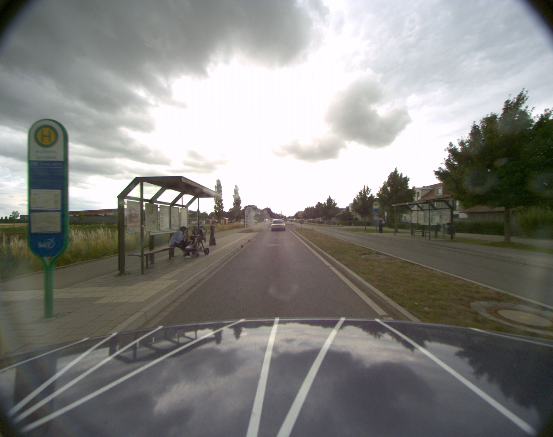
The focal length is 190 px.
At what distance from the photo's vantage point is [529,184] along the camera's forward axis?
787cm

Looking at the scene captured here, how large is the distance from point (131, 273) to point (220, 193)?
72.6 metres

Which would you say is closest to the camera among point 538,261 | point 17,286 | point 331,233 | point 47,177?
point 47,177

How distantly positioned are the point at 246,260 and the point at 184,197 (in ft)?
11.2

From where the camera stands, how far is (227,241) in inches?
529

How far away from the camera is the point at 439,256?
324 inches

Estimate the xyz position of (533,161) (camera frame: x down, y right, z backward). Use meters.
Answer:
(-2.35, 10.20, -7.75)

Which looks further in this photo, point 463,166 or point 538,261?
point 463,166

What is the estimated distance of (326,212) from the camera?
4590 cm

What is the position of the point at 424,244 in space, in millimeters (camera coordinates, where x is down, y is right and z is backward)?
(1321, 8234, -10856)

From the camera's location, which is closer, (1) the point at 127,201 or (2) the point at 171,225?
(1) the point at 127,201

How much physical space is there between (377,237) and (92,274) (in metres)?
16.9

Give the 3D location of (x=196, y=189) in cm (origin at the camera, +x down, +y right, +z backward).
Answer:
(-97, -254, -609)

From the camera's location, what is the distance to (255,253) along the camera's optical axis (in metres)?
9.49

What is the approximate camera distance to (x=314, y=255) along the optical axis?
8331 mm

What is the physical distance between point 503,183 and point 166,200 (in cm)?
1348

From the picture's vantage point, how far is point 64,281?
206 inches

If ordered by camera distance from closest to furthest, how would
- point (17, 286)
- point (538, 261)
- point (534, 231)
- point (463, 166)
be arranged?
point (17, 286) < point (538, 261) < point (463, 166) < point (534, 231)

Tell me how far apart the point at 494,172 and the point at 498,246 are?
4040mm

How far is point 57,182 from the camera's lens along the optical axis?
2.74 m

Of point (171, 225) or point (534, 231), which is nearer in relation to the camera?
point (171, 225)

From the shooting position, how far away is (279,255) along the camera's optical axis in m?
8.85

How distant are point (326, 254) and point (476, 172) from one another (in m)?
7.87
